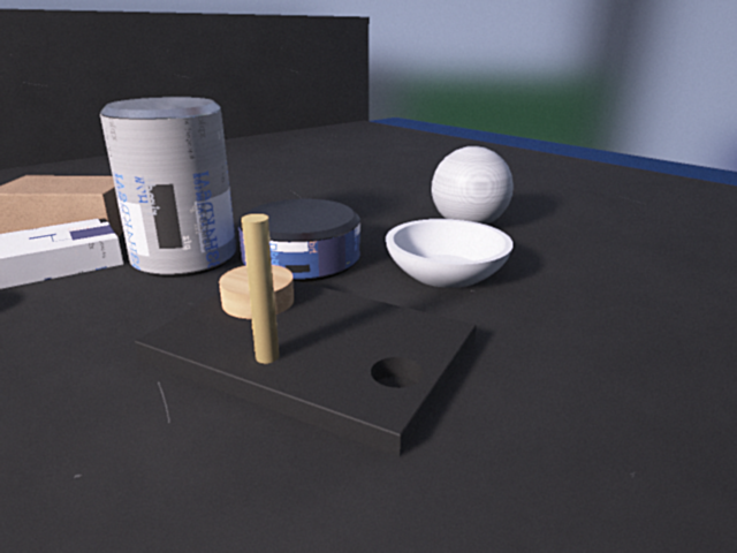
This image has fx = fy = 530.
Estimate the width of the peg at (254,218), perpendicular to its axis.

~11 mm

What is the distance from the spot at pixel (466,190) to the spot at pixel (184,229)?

~212 mm

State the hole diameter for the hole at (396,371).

~24 mm

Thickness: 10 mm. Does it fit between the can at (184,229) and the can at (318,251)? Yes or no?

no

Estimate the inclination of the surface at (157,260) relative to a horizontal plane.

~90 degrees

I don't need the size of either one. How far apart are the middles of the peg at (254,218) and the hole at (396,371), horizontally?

~63 mm

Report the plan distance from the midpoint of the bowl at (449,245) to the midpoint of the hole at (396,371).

~142 mm

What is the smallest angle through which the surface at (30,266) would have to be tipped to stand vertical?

~0 degrees

